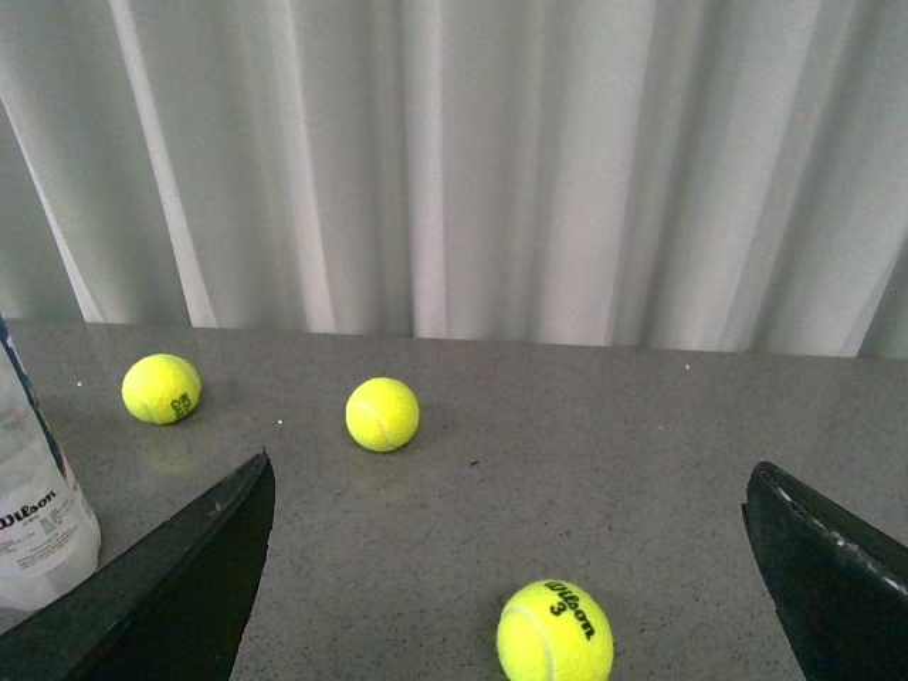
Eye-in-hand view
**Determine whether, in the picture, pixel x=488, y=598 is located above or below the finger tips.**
Pixel x=488, y=598 appears below the finger tips in the picture.

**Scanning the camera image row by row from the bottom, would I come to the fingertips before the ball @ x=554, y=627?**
No.

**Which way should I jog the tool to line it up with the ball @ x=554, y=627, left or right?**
It's right for the ball @ x=554, y=627.

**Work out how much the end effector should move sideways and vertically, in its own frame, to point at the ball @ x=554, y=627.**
You'd move 46 mm right and 219 mm down.

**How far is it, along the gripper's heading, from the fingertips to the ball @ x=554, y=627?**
I'd say 115 mm.

